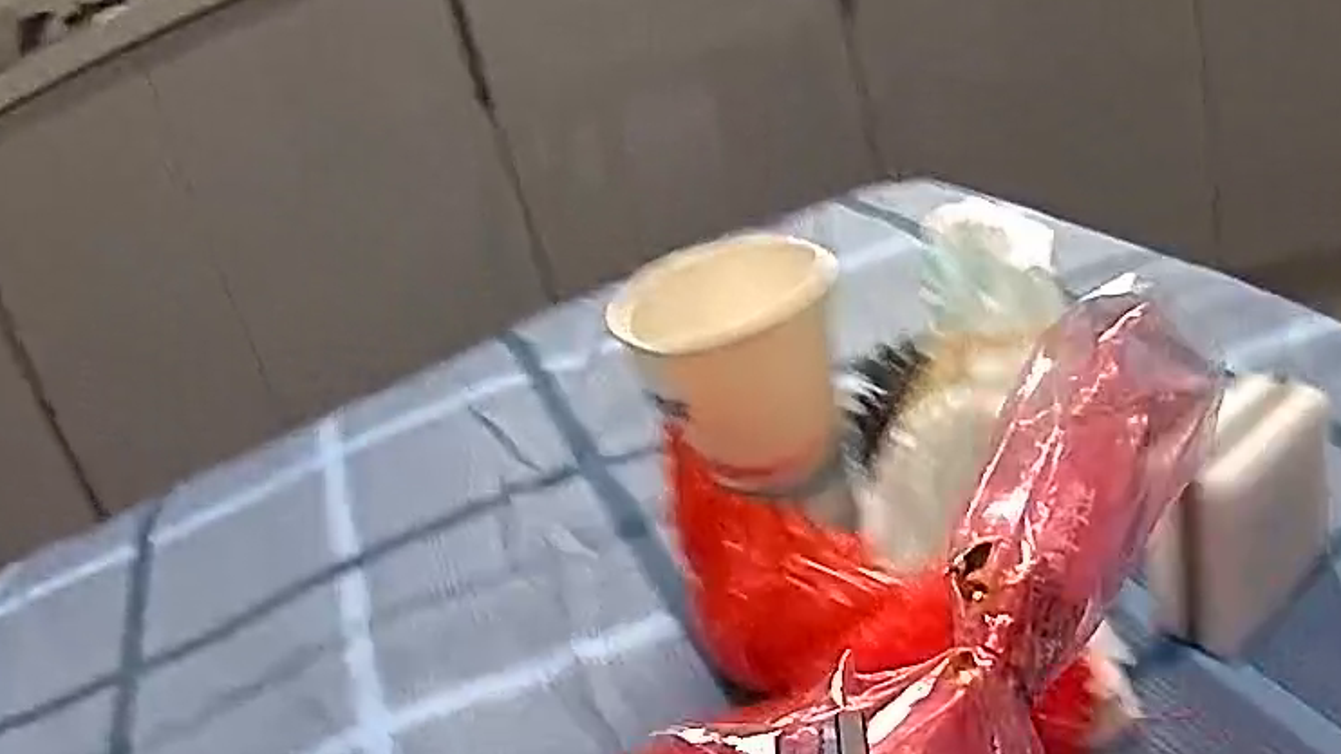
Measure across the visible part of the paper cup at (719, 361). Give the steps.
Real size ≈ 6.0 cm
Endpoints: (633, 361), (830, 361)
Size in the image = 830 − 633 = 197 px
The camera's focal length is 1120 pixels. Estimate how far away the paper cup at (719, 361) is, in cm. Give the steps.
Distance = focal length × real size ÷ size in the image = 1120 × 6.0 ÷ 197 = 34.1 cm
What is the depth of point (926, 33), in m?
1.22
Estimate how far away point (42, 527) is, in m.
1.49
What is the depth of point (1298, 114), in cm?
127.2
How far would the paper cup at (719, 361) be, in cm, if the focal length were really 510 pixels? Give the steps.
Distance = focal length × real size ÷ size in the image = 510 × 6.0 ÷ 197 = 15.5 cm
